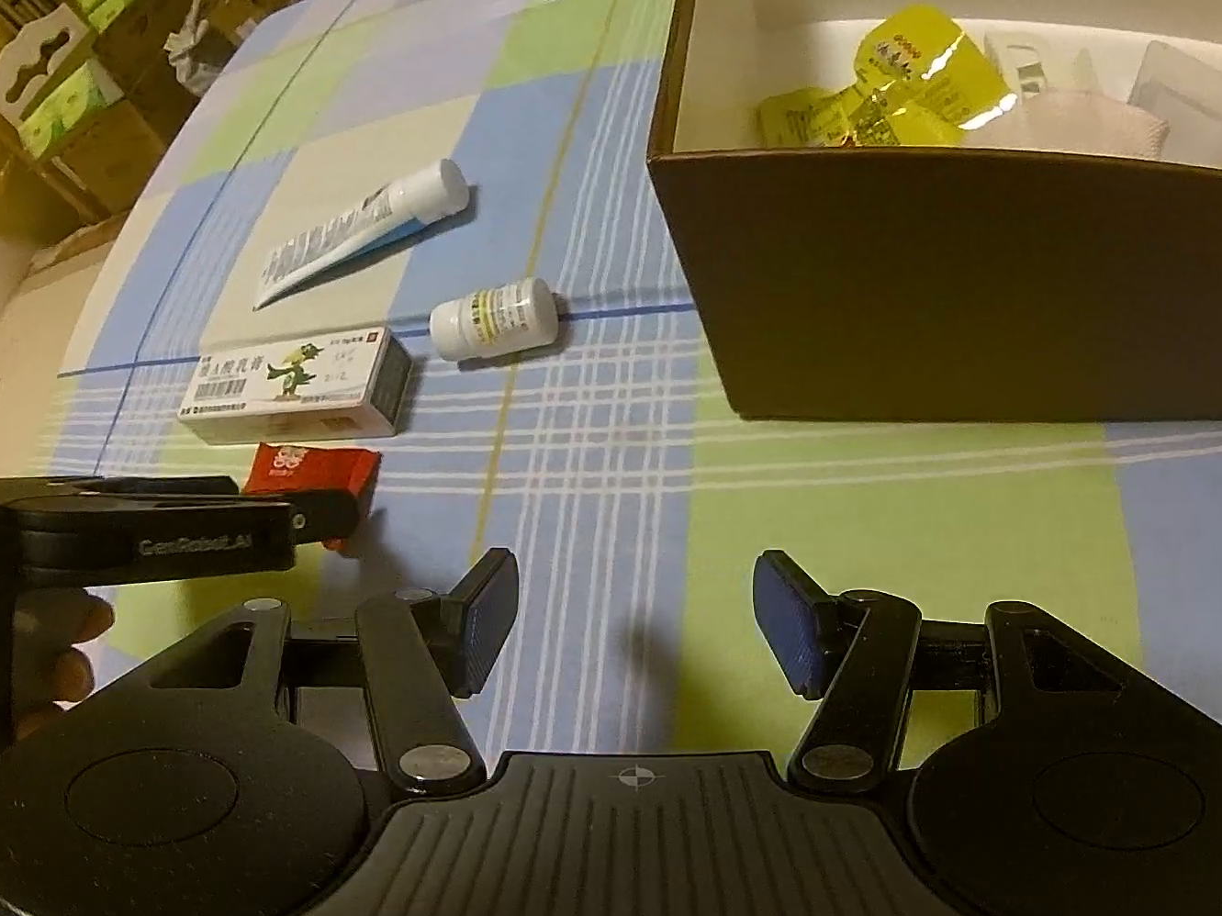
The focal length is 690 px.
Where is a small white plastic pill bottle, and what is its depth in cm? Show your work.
Position in the image: (511, 318)
Edge pixels: (432, 337), (556, 307)
Size in the image = sqrt((556 - 432)**2 + (337 - 307)**2) = 128 px
True size ~ 5.3 cm
Distance = focal length * true size / size in the image = 690 * 5.3 / 128 = 28.6 cm
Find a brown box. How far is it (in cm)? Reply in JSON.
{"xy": [858, 284], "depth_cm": 16.2}
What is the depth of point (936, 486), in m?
0.208
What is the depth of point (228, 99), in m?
0.517
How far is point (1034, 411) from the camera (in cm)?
20.0
